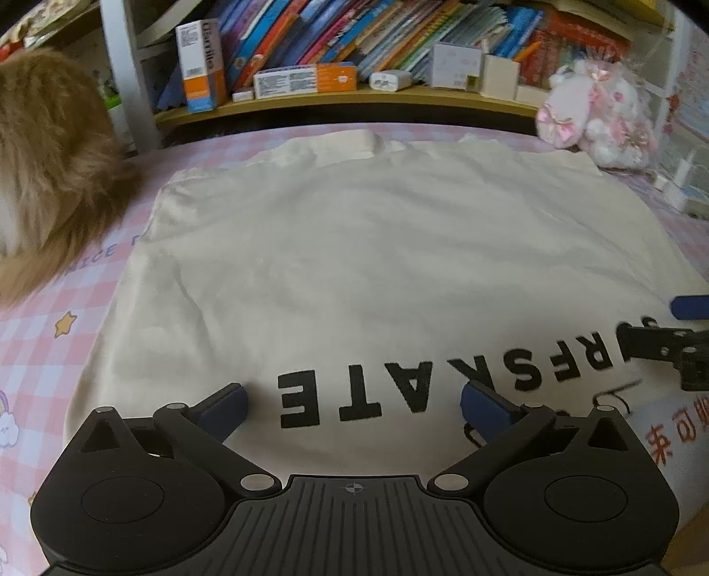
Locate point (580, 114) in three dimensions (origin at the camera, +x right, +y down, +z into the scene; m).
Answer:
(0.316, -0.269, 0.326)

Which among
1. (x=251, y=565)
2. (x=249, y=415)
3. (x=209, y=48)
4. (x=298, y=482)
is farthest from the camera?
(x=209, y=48)

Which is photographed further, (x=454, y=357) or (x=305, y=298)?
(x=305, y=298)

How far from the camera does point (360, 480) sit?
0.200 feet

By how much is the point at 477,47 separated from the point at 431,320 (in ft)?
1.609

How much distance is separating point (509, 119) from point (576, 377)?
0.461 metres

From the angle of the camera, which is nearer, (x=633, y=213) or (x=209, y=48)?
(x=633, y=213)

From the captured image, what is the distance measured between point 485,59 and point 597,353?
47.3 centimetres

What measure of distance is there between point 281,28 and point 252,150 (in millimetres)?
223

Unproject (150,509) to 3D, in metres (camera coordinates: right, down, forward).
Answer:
(-0.038, 0.038, 0.044)

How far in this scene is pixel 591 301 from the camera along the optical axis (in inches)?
6.97

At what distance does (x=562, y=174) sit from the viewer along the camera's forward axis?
0.294 metres

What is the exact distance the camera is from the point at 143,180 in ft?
1.076

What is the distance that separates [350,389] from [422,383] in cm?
3.3

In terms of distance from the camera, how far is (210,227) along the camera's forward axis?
0.734 feet

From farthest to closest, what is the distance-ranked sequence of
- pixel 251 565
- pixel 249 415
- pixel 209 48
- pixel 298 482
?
pixel 209 48, pixel 249 415, pixel 298 482, pixel 251 565

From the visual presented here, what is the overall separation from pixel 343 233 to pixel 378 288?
2.12 inches

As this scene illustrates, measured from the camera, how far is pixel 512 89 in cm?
39.5

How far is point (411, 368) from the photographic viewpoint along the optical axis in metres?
0.152

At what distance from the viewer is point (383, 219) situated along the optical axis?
0.736 ft

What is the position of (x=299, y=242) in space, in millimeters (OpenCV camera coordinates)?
(-37, -41, 211)

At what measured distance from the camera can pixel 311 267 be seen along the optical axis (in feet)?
0.645

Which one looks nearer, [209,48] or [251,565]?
[251,565]
